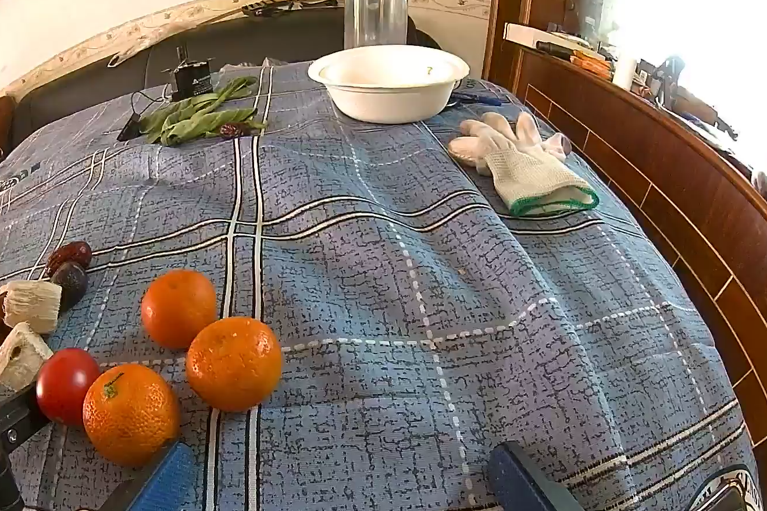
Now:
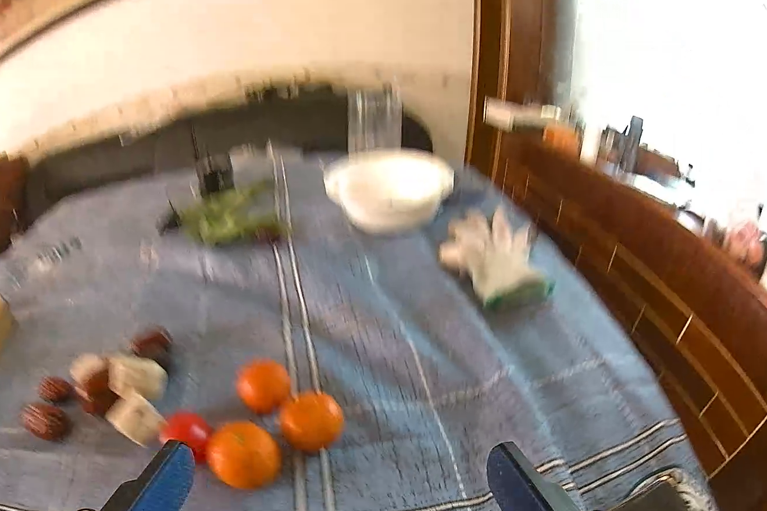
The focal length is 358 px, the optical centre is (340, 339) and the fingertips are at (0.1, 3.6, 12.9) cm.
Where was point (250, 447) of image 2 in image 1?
[125, 401]
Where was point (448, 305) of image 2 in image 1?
[459, 206]
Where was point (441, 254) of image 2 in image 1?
[451, 146]
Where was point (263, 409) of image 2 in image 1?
[171, 343]
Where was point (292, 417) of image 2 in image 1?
[196, 356]
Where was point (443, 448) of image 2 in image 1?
[444, 417]
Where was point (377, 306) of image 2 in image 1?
[360, 203]
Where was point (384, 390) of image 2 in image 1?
[359, 316]
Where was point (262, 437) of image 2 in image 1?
[148, 386]
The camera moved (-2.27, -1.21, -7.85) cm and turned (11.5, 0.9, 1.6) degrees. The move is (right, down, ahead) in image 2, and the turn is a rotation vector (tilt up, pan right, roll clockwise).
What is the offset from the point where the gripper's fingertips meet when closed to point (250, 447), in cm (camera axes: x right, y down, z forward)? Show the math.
Match in image 1: (125, 401)
Lens distortion: too large to triangulate
Depth ≈ 16.6 cm
Right of the camera ≈ -4.4 cm
Down from the camera ≈ 5.2 cm
From the fingertips = (right, down, depth) − fingertips = (-4.4, 5.2, 16.6) − (0.1, 3.6, 12.9) = (-4.5, 1.6, 3.7) cm
Between the fingers? no
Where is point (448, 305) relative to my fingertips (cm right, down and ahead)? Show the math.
Match in image 1: (459, 206)
Lens distortion: too large to triangulate
Depth ≈ 27.2 cm
Right of the camera ≈ 8.4 cm
Down from the camera ≈ -2.7 cm
From the fingertips = (right, down, depth) − fingertips = (8.4, -2.7, 27.2) − (0.1, 3.6, 12.9) = (8.3, -6.3, 14.3) cm
Between the fingers? no
